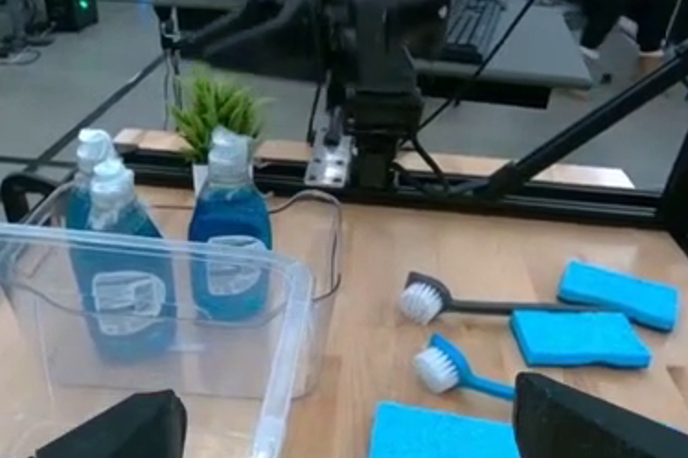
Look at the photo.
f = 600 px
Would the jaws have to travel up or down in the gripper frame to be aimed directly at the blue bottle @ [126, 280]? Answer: down
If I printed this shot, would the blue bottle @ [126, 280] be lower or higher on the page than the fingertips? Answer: higher
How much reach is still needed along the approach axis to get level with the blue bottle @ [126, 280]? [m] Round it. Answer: 0.28
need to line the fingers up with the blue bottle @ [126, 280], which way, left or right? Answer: left
